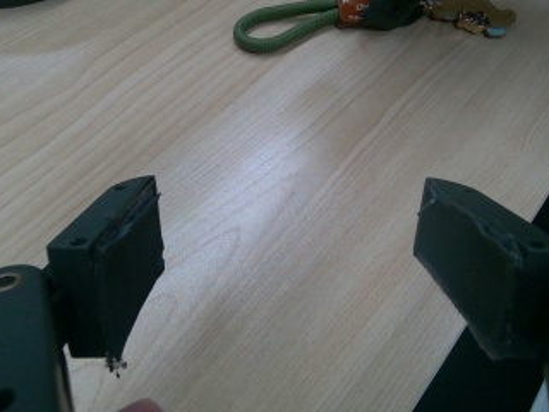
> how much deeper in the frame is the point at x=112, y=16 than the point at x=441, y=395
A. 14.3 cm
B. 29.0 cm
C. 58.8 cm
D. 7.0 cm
D.
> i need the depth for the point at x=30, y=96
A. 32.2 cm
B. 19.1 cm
B.
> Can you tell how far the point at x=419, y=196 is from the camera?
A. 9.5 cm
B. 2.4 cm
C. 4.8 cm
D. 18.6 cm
D.
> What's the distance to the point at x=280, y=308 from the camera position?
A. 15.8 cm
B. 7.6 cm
A.
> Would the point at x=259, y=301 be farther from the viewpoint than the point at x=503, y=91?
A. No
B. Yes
A.
